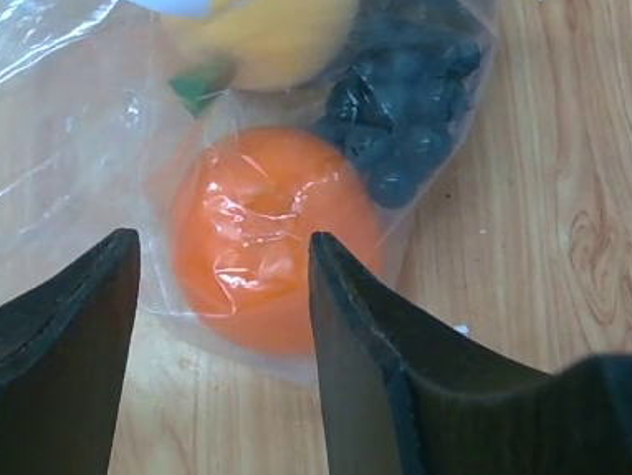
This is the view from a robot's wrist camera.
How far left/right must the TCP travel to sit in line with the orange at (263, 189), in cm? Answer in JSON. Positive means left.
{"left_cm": -1.1}
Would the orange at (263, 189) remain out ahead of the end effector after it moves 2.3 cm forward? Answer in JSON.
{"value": true}
